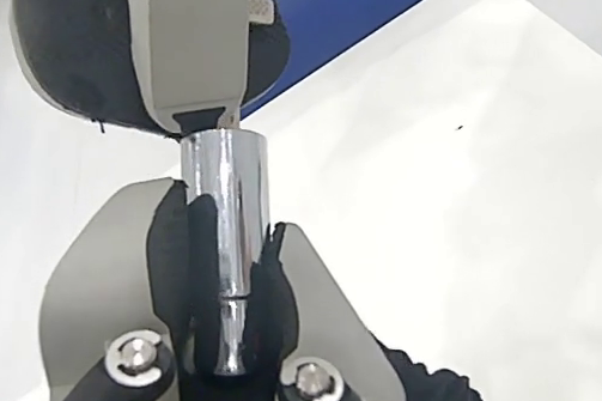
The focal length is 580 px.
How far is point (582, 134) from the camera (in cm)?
39.6
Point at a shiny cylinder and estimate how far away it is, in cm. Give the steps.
Pixel: (220, 160)
Endpoints: (222, 128), (236, 375)
Span in the image = √((236 - 222)² + (375 - 128)²) = 247 px
Actual span ≈ 4.9 cm
Depth = focal length × actual span / span in the image = 580 × 4.9 / 247 = 11.5 cm
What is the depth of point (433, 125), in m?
0.49
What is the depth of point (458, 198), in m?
0.43
